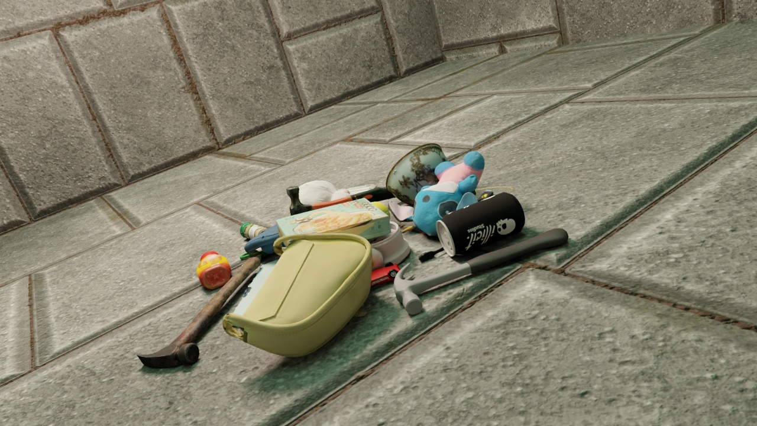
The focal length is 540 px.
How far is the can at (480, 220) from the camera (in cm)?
99.1
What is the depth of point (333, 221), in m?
1.032
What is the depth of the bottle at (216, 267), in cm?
122.8
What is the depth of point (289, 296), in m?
0.834
